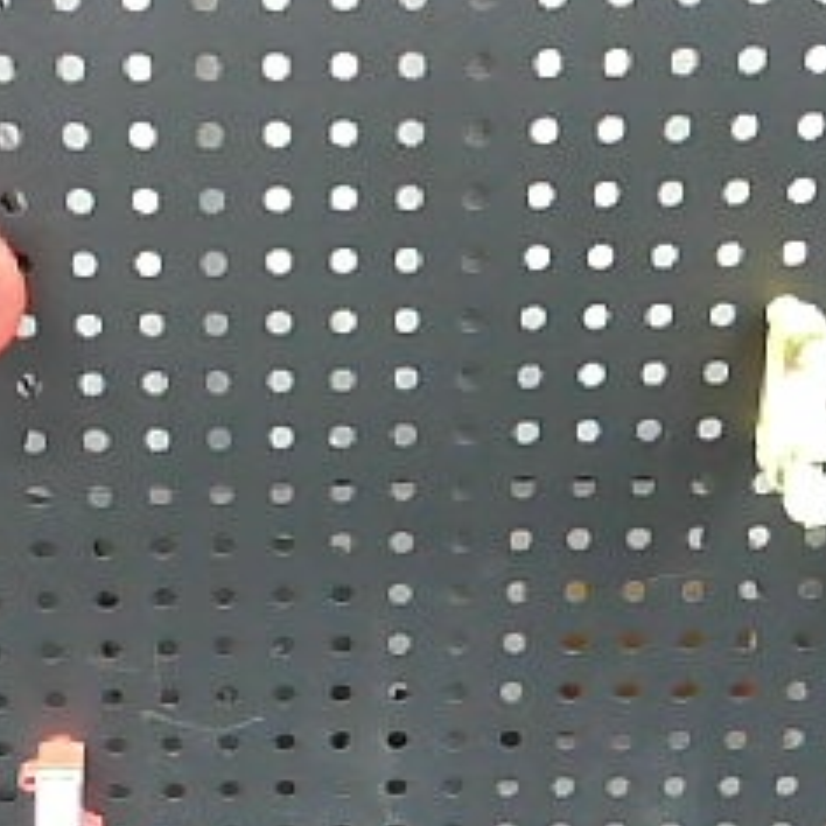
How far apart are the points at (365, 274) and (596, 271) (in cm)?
5.7
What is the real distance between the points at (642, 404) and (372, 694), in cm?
11.1
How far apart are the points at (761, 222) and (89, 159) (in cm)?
16.2
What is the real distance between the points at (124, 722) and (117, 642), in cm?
2.6
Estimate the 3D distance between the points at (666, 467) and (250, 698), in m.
0.130
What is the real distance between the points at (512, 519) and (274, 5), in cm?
14.6
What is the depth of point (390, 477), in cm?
44.9
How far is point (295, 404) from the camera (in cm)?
43.8
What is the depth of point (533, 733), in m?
0.481
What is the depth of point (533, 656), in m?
0.473
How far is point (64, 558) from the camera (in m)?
0.456
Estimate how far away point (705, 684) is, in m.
0.474
